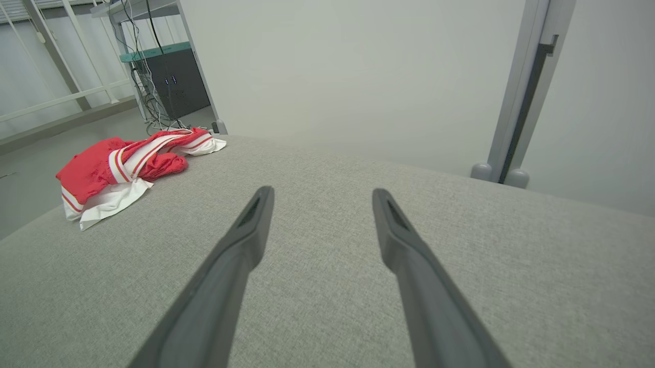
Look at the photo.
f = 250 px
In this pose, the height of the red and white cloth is 5.8cm.
